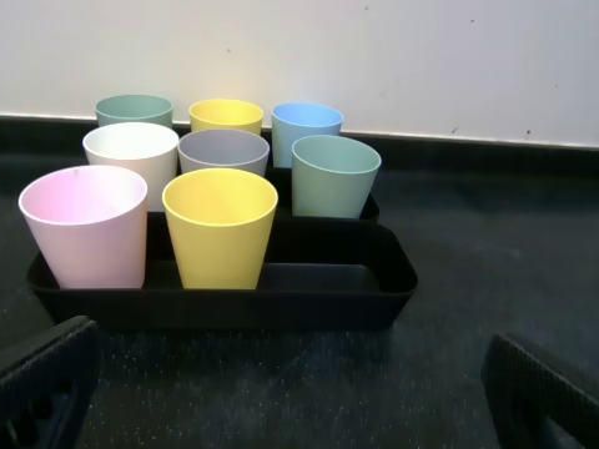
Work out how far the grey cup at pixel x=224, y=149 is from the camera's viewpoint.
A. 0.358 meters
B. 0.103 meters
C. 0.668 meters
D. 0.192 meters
A.
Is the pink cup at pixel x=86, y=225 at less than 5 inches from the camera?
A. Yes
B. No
B.
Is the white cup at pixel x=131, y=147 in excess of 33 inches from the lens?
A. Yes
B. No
B.
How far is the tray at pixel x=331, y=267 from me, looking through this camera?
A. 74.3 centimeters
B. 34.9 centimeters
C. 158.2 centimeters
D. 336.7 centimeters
B.
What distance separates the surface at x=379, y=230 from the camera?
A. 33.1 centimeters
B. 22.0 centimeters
A.
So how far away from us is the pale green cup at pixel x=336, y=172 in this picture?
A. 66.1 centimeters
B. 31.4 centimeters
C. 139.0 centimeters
B.
